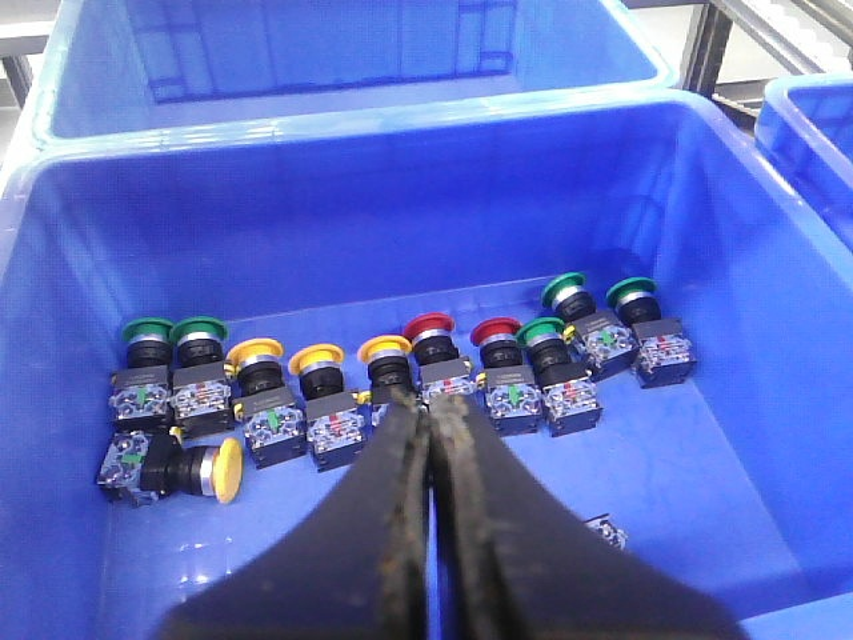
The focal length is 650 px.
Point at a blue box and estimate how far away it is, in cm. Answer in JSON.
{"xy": [137, 72], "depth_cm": 63.6}
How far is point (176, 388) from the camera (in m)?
0.420
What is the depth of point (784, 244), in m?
0.363
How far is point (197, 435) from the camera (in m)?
0.420
